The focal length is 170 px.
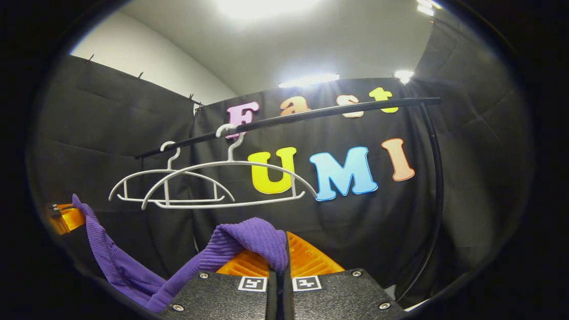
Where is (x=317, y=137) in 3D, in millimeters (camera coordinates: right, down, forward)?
(213, -162, 1021)

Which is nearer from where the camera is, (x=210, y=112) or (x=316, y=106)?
(x=316, y=106)

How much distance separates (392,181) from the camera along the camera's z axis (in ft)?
2.57

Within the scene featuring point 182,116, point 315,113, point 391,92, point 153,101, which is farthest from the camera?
point 182,116

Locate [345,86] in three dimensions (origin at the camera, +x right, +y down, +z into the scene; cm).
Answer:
(48.2, -65.0, 111.8)

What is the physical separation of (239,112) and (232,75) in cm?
172.0

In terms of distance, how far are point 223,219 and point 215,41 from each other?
7.418 feet

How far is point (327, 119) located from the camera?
105.0cm

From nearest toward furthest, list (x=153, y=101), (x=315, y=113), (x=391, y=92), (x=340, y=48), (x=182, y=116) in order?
(x=315, y=113) < (x=153, y=101) < (x=391, y=92) < (x=182, y=116) < (x=340, y=48)

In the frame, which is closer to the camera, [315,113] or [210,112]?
[315,113]

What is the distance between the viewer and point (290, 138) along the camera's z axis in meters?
1.07

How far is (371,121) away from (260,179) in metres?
0.85

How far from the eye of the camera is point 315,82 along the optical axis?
1197 millimetres

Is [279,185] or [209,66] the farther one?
[209,66]

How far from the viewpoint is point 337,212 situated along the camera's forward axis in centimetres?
80.9

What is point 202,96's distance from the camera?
185.4 cm

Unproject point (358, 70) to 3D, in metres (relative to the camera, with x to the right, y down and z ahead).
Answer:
(1.367, -1.841, 2.372)

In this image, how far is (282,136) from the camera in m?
1.10

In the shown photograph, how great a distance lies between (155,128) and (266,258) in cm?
126.7

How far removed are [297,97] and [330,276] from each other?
1.26 metres

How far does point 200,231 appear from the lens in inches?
37.85

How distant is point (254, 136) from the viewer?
1.15 meters

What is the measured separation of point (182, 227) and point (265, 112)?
113.1 cm
